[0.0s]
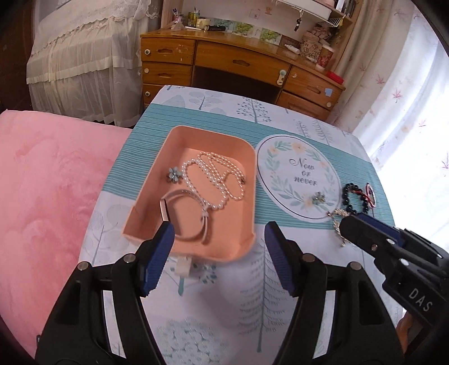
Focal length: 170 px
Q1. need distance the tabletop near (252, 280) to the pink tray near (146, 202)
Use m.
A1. 0.163

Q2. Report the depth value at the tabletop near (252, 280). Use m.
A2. 0.184

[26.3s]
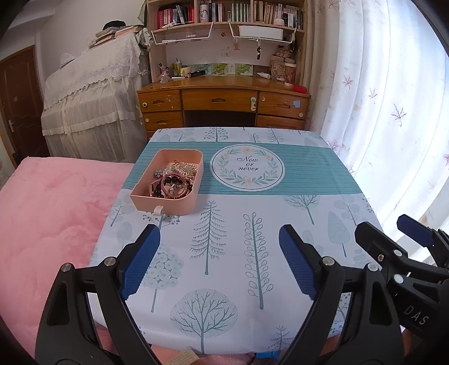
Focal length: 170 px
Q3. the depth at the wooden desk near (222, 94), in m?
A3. 1.023

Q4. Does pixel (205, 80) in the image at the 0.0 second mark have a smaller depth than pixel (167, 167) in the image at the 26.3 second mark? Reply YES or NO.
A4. NO

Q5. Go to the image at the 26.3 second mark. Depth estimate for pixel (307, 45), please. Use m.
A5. 0.867

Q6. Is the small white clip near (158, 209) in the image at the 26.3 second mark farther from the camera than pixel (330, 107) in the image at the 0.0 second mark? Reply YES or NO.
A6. NO

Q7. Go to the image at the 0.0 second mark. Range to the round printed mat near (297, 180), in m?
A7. 0.294

